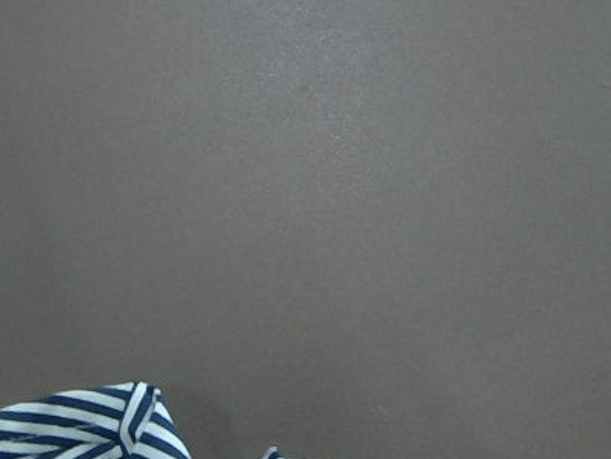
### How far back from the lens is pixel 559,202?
Somewhere near 9.9 in.

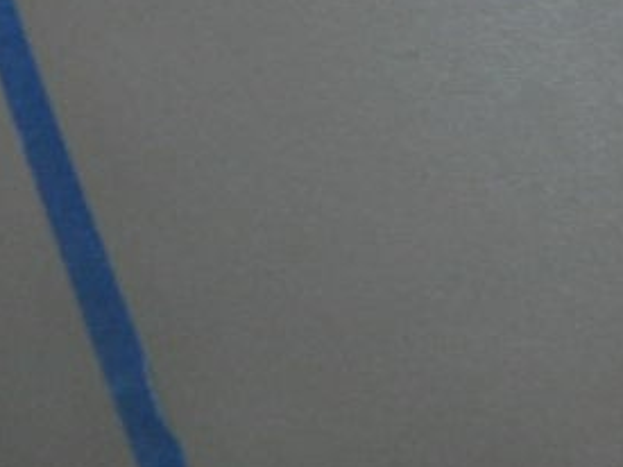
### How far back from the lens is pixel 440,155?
Somewhere near 9.5 in.

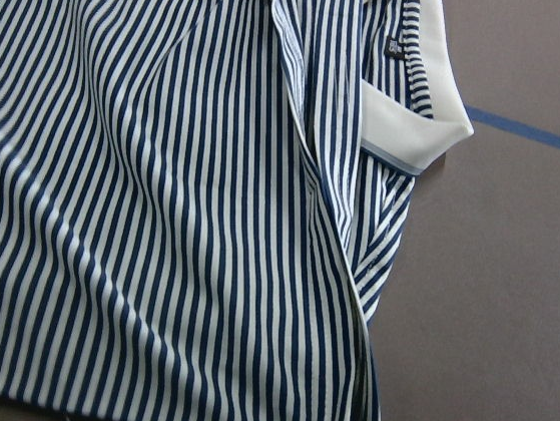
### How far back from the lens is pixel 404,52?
Somewhere near 11.8 in.

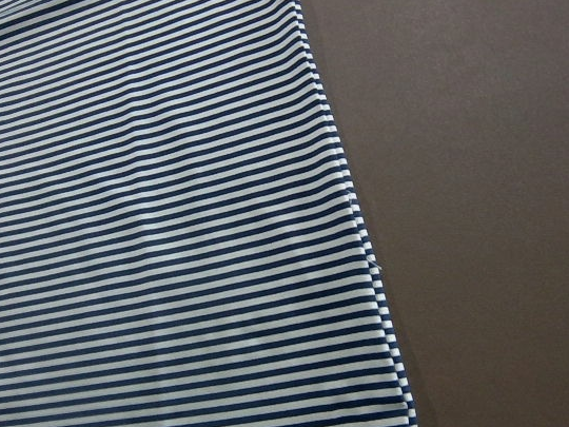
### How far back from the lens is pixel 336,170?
Somewhere near 9.5 in.

